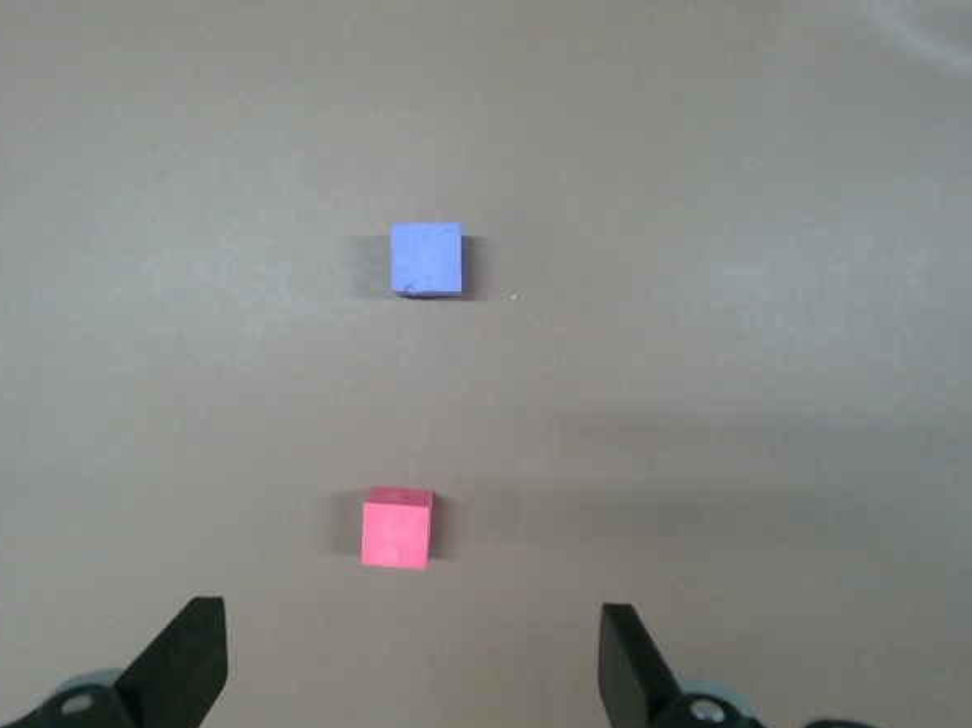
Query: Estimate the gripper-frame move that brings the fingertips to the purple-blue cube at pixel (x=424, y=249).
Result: 0.6 inches to the left / 6.2 inches up / 15.8 inches forward.
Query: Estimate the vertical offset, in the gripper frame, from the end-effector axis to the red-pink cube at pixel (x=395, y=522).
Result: 3.4 inches down.
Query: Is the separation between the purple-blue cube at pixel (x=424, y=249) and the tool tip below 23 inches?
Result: Yep.
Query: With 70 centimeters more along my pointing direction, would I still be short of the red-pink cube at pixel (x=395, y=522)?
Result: Nope.
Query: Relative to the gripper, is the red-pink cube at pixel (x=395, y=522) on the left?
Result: Yep.
